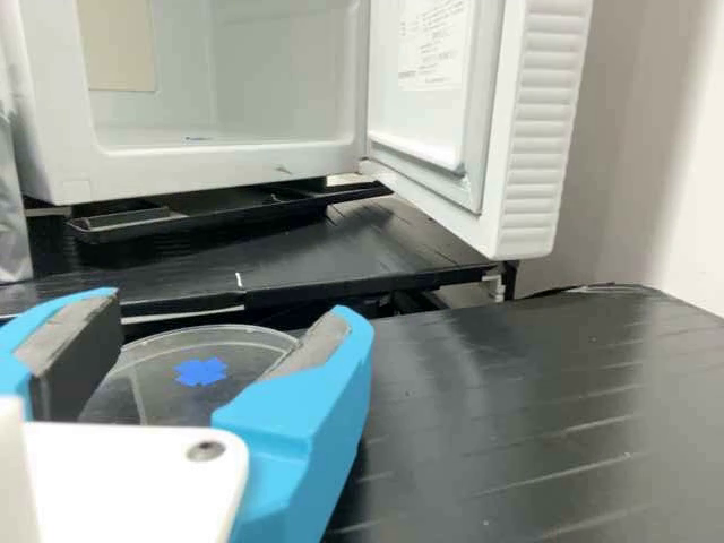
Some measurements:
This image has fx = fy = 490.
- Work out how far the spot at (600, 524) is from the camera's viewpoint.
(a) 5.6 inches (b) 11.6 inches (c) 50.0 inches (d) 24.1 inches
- a
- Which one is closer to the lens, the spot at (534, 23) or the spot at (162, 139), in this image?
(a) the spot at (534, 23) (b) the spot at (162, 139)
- a
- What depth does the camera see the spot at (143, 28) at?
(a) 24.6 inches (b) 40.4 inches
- a
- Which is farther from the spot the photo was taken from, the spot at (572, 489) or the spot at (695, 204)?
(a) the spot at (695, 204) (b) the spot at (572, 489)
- a
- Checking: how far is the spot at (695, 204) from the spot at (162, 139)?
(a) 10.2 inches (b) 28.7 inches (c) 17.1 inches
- c
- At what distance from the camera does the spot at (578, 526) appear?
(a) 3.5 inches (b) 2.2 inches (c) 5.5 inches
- c
